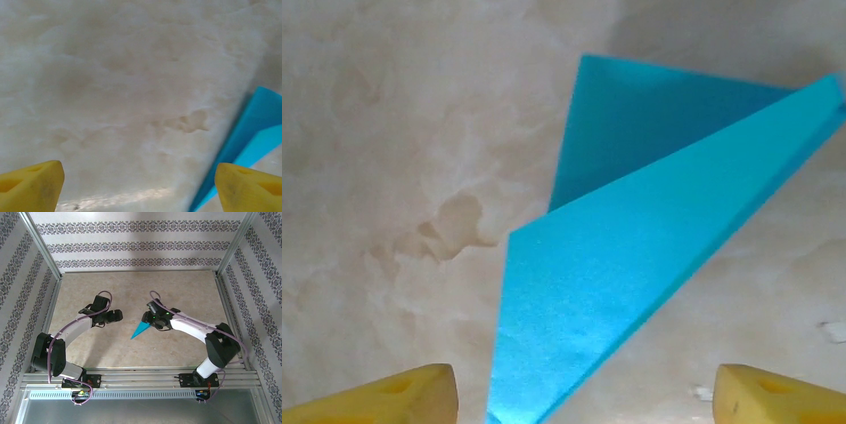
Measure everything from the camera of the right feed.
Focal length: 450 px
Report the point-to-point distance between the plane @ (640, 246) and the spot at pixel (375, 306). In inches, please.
7
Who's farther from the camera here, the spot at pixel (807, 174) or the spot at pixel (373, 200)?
spot at pixel (373, 200)
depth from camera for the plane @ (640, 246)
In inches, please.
5
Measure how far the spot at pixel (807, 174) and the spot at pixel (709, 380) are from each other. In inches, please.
3
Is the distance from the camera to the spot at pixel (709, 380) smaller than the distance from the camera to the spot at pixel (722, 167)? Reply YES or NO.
NO
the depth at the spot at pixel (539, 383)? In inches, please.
7
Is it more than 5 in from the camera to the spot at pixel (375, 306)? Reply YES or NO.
YES
